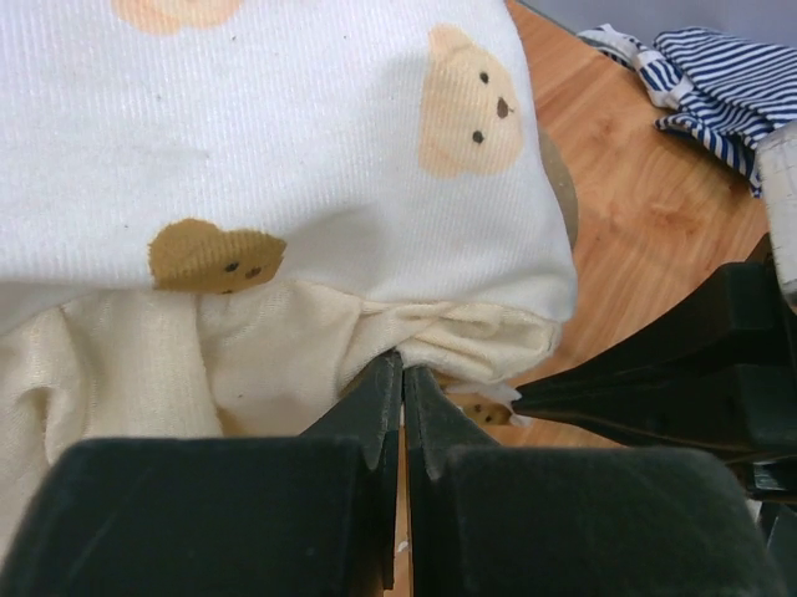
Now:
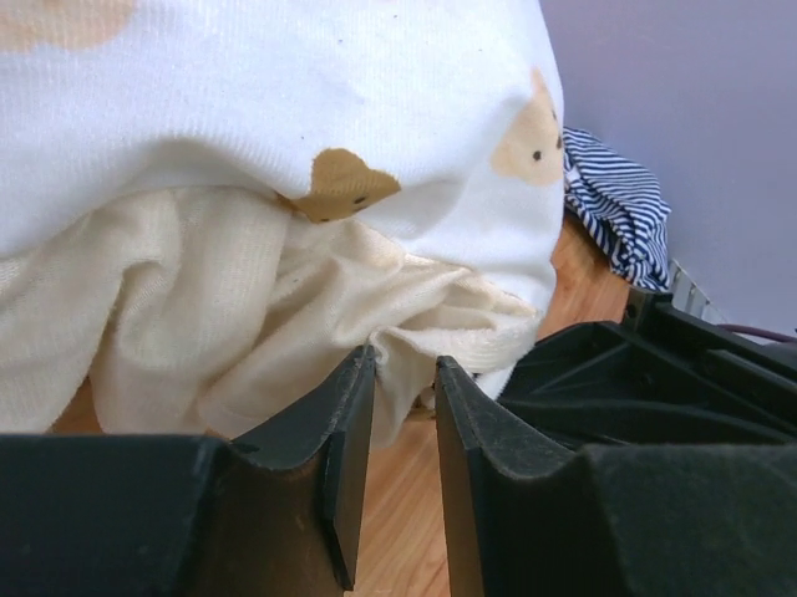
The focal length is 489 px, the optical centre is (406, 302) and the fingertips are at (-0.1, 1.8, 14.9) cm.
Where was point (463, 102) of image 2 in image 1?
[333, 111]
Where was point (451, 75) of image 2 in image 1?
[312, 82]
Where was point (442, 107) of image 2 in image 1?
[306, 127]
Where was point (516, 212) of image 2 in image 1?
[483, 212]
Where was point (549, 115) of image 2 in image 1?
[473, 81]
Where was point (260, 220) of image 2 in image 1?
[158, 310]
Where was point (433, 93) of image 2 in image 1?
[293, 113]
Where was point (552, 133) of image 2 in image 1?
[484, 103]
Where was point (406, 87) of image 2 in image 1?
[259, 118]
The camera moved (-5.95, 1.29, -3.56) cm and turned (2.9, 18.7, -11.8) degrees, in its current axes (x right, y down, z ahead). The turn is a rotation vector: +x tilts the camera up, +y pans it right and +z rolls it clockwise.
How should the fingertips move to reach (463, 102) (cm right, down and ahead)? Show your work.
Match in image 1: (333, 111)
Lens distortion: small
With the camera's turn undone = (333, 111) rotated by (-2.9, -18.7, 11.8) degrees = (203, 94)
Shift in x = 203 - 463 = -260 px
Pixels from centre = 203 - 406 = -203 px
Depth = (focal length * move right - pixels from centre * move ahead) / shift = (489 * (-5.95) - (-203) * (-3.56)) / (-260) = (-2909.55 - 722.68) / (-260) = -3632.23 / (-260) = 14.0 cm
Right of the camera = (x - centre x) * depth / focal length = (463 - 406) * 14.0 / 489 = 1.6 cm
Down from the camera = (y - centre y) * depth / focal length = (102 - 302) * 14.0 / 489 = -5.7 cm
Offset = (right, down, depth) - fingertips = (1.6, -5.7, 14.0) - (-0.1, 1.8, 14.9) = (1.7, -7.5, -0.9) cm
Would the fingertips close on that exact spot? no
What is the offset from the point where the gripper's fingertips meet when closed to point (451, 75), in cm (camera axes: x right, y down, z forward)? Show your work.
Match in image 1: (312, 82)
Lens distortion: small
With the camera's turn undone = (312, 82) rotated by (-2.9, -18.7, 11.8) degrees = (186, 56)
Shift in x = 186 - 451 = -265 px
Pixels from centre = 186 - 406 = -220 px
Depth = (focal length * move right - pixels from centre * move ahead) / shift = (489 * (-5.95) - (-220) * (-3.56)) / (-265) = (-2909.55 - 783.2) / (-265) = -3692.75 / (-265) = 13.9 cm
Right of the camera = (x - centre x) * depth / focal length = (451 - 406) * 13.9 / 489 = 1.3 cm
Down from the camera = (y - centre y) * depth / focal length = (75 - 302) * 13.9 / 489 = -6.5 cm
Offset = (right, down, depth) - fingertips = (1.3, -6.5, 13.9) - (-0.1, 1.8, 14.9) = (1.4, -8.3, -1.0) cm
Would the fingertips close on that exact spot? no
